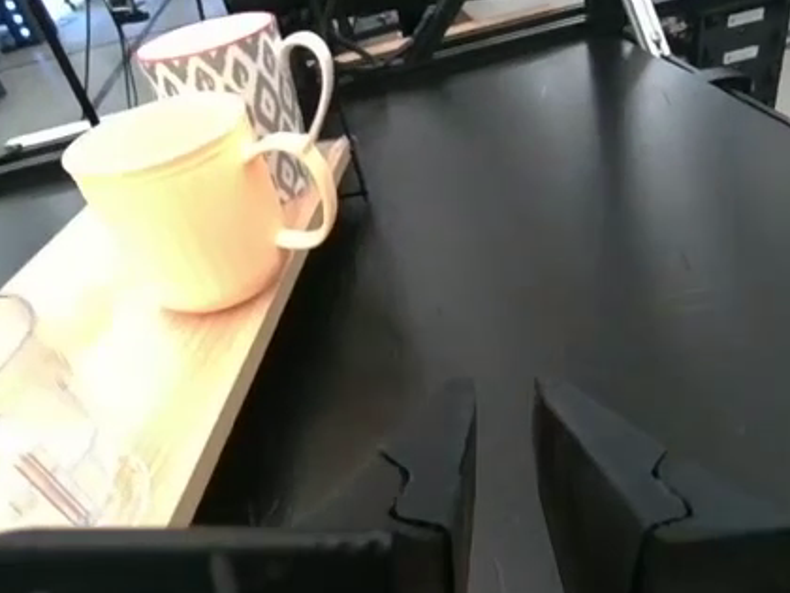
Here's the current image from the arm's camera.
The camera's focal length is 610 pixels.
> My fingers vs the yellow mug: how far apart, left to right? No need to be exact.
left by 131 mm
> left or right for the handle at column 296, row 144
left
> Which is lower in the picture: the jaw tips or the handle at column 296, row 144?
the jaw tips
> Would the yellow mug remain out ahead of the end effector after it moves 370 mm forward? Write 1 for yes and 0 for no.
0
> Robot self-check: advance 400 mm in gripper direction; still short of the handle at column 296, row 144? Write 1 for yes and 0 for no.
0
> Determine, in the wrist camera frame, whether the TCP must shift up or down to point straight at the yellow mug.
up
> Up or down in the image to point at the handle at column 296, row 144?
up
